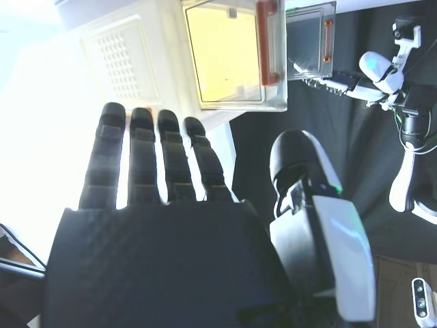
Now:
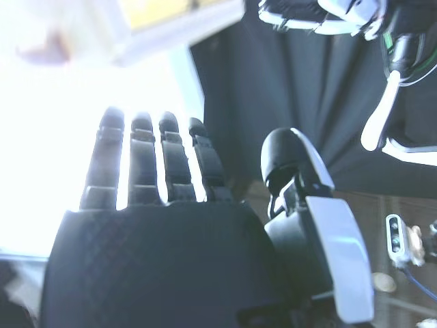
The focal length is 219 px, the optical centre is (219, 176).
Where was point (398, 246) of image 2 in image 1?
[424, 310]
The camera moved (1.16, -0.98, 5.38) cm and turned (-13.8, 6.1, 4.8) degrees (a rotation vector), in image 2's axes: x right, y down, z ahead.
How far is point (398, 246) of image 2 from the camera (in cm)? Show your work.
Match in image 1: (424, 310)
Lens distortion: too large to triangulate
Depth ≈ 31.0 cm
